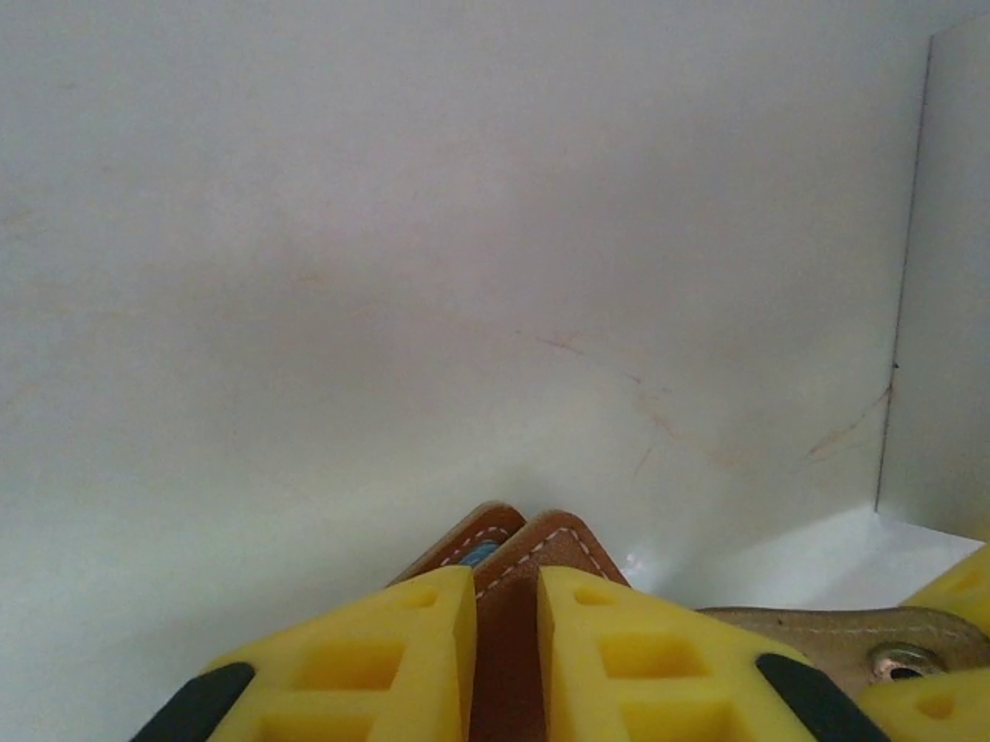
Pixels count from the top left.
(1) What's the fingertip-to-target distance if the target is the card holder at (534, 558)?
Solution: 0.7 centimetres
